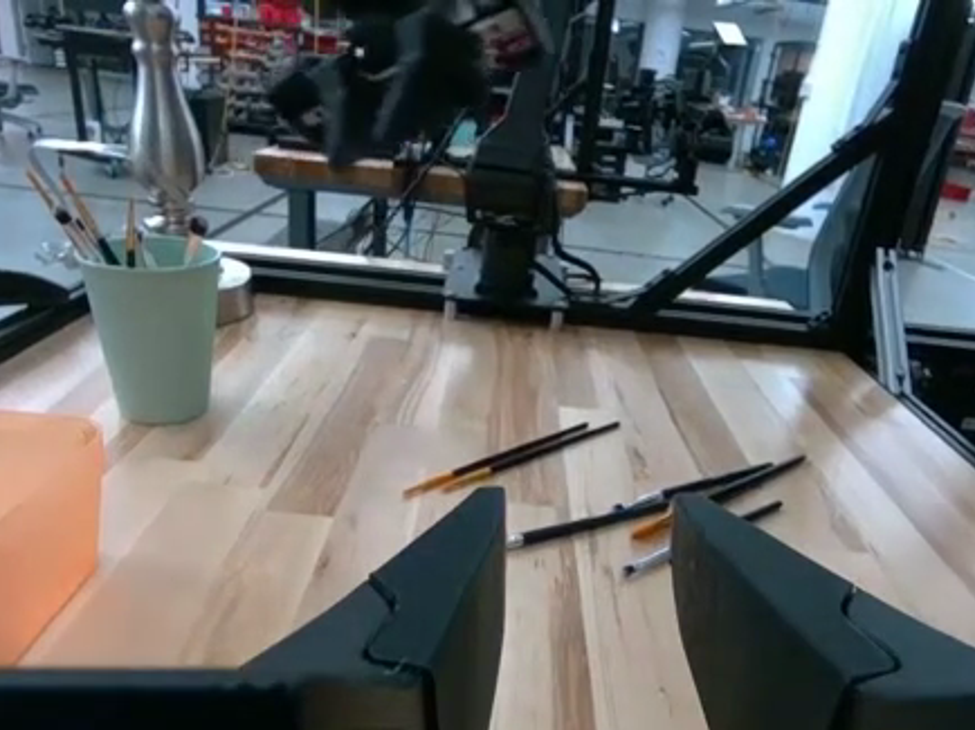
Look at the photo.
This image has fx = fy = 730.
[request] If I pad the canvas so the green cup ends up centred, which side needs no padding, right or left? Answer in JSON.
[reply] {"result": "right"}
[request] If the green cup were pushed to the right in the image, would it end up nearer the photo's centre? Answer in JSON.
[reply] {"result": "yes"}
